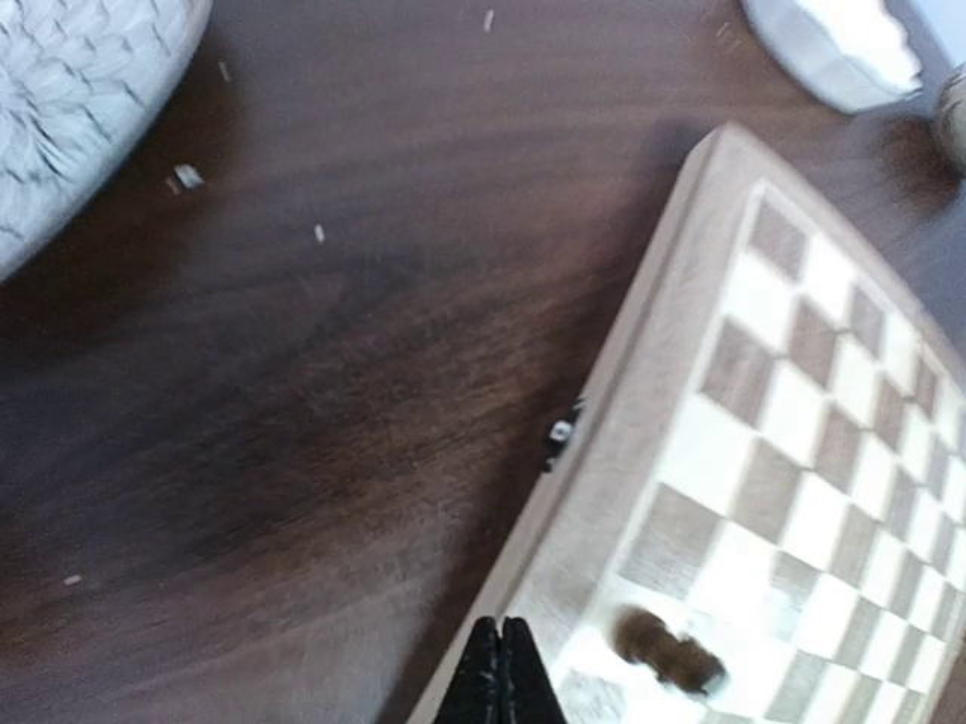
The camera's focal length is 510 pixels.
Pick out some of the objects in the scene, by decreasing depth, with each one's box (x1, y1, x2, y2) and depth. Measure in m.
white textured bowl: [743, 0, 921, 113]; 0.190 m
wooden chessboard: [411, 125, 966, 724]; 0.157 m
brown chess piece: [616, 609, 728, 695]; 0.131 m

